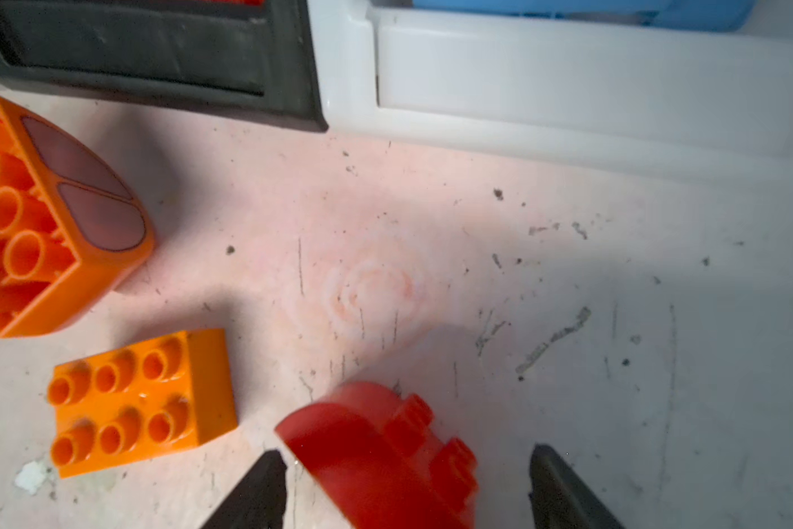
To line the hand up with the red rounded lego at [379, 459], how far left or right, and how far up or down in cm? Format: JSON Count right and down as positive. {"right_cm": -0.5, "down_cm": -0.8}
